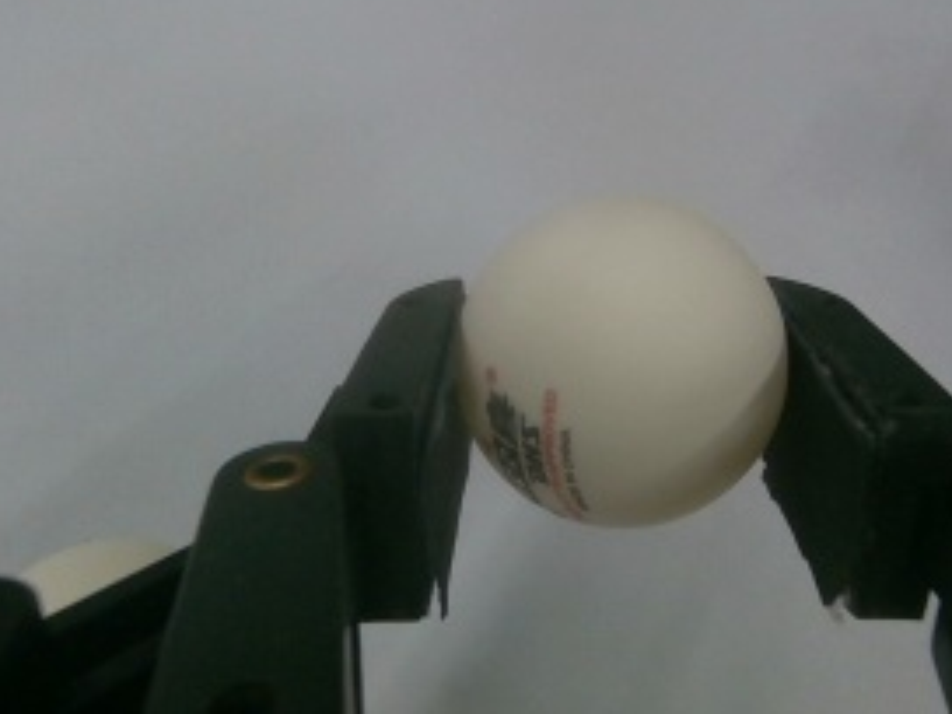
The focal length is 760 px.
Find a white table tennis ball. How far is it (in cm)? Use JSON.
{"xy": [624, 337], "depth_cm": 6.5}
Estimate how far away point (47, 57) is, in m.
0.222
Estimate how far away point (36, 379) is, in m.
0.164
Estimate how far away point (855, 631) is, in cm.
16.7
